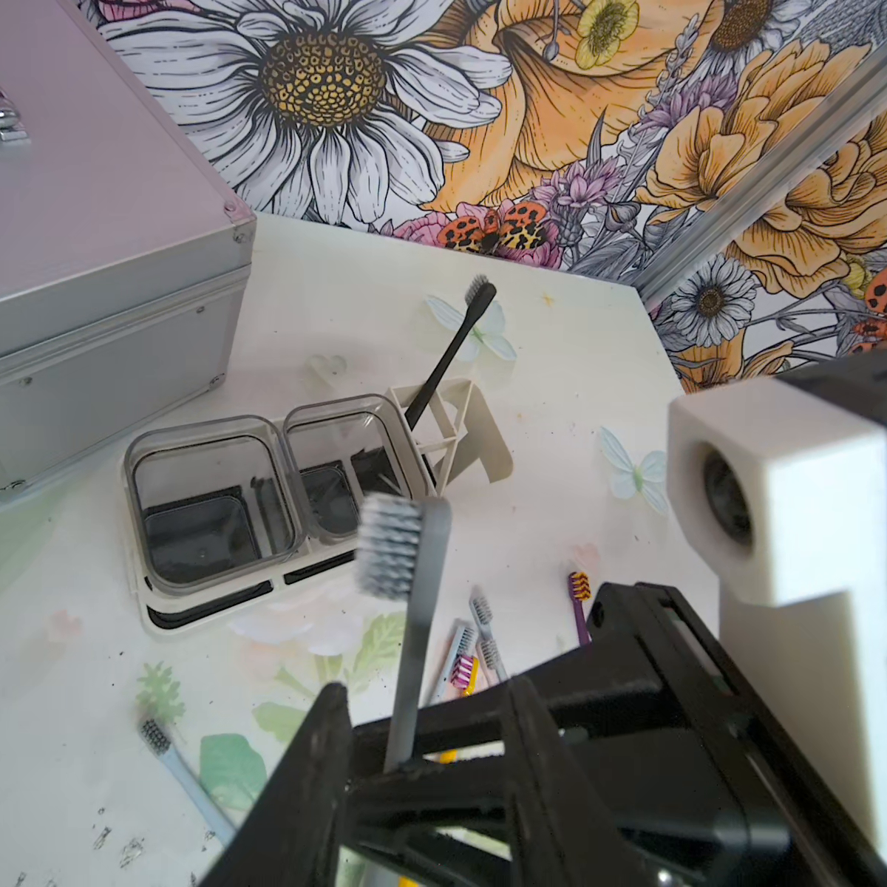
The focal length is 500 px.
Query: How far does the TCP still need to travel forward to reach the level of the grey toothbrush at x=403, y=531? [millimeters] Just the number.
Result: 16
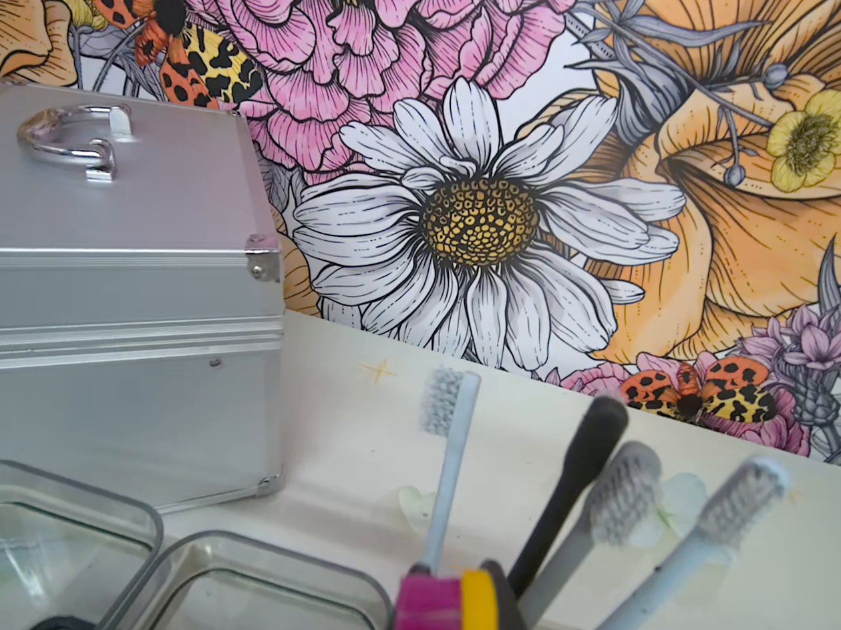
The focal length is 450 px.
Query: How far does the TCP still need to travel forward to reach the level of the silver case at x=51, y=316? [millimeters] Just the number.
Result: 99
